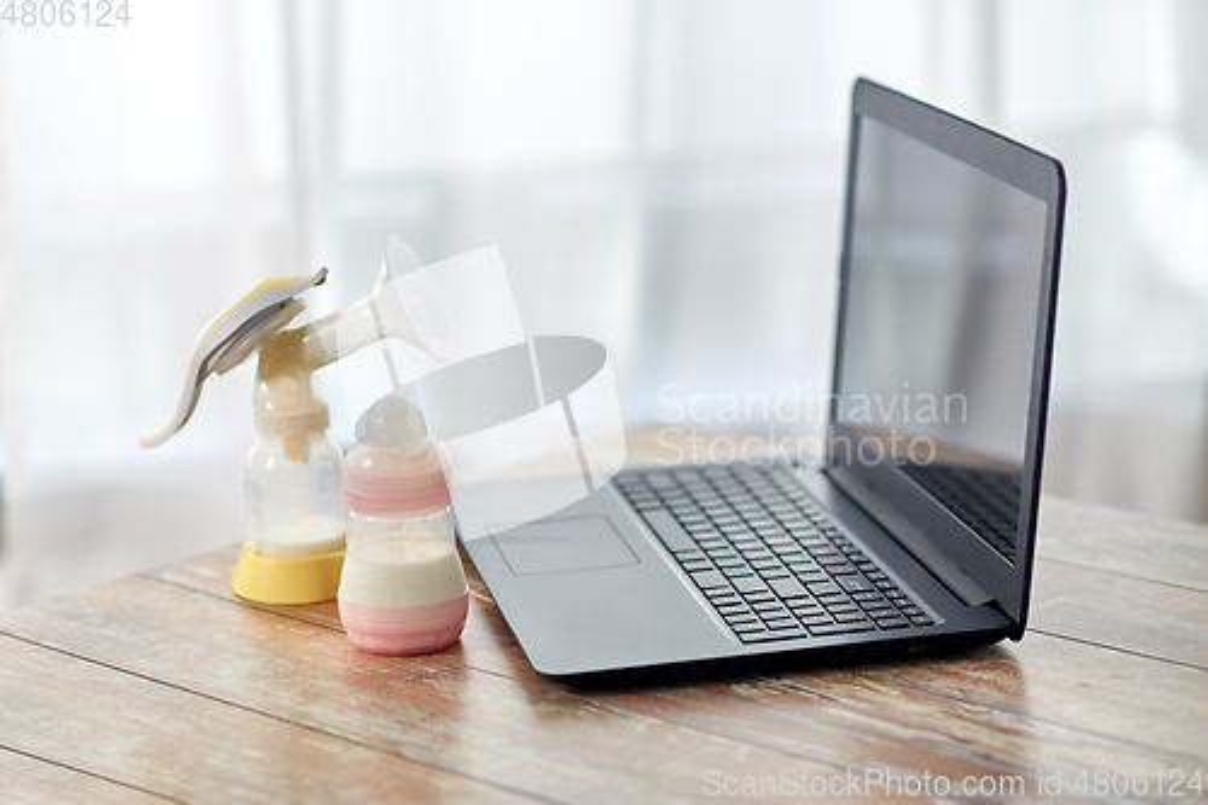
Width of the breast pump please.
(A) 15 cm
(B) 32 cm
Answer: A
Give me the depth of the laptop keyboard.
(A) 107 cm
(B) 233 cm
Answer: A
How far apart, point to point, are the laptop lid at (945, 332) and the laptop keyboard at (767, 552)?
(A) 3 cm
(B) 5 cm
(C) 9 cm
(D) 16 cm
Answer: D
How long would the baby bottle at (399, 537) be if I held it up to a ruler?
(A) 8 cm
(B) 13 cm
(C) 5 cm
Answer: B
